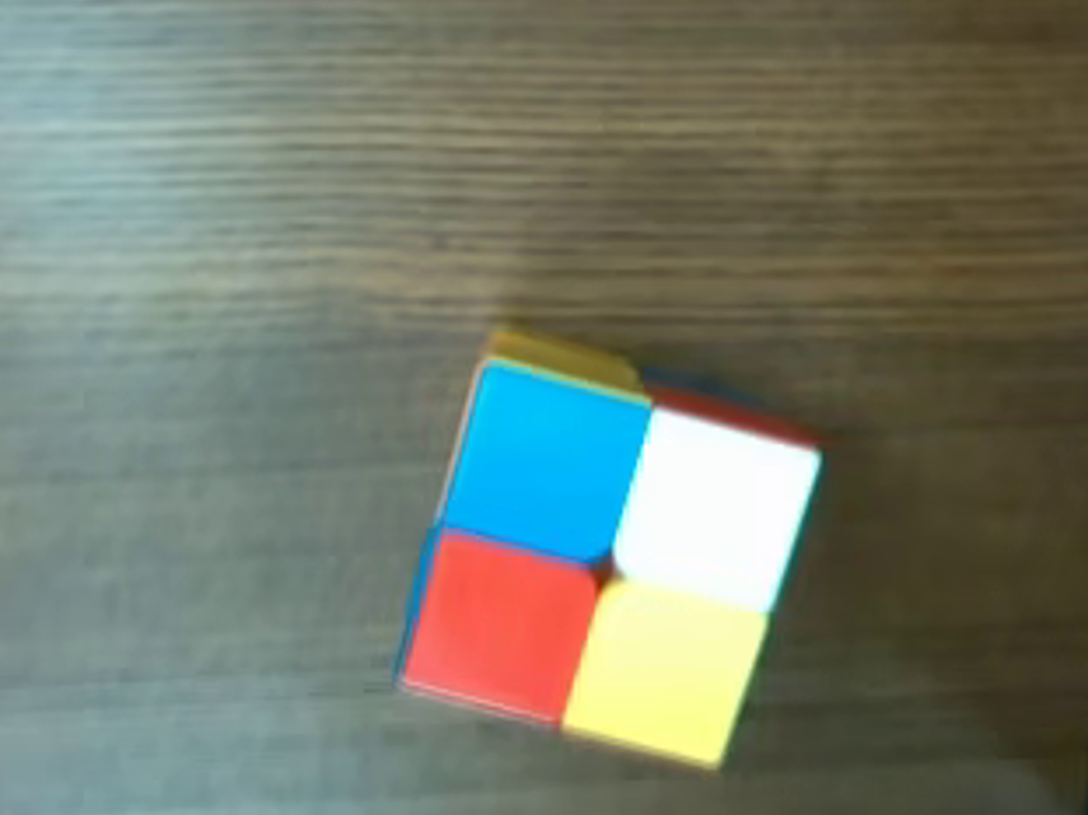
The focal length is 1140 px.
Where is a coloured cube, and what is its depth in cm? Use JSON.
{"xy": [627, 484], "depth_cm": 15.7}
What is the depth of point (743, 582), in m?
0.160
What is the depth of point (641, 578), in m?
0.160
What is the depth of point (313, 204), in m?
0.201
